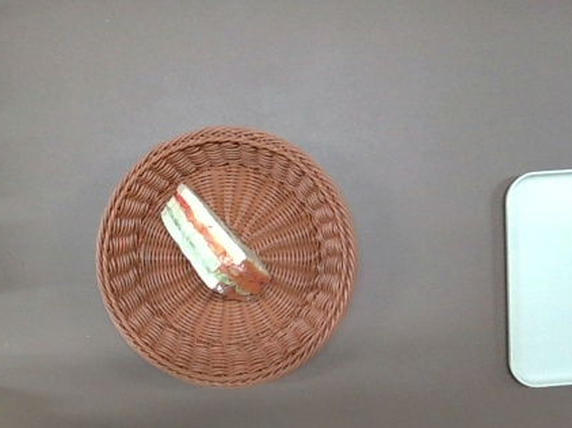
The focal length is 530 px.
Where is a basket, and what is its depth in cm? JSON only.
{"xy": [137, 313], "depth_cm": 62.4}
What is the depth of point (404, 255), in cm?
64.3
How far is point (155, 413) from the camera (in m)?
0.665
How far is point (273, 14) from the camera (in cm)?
61.7
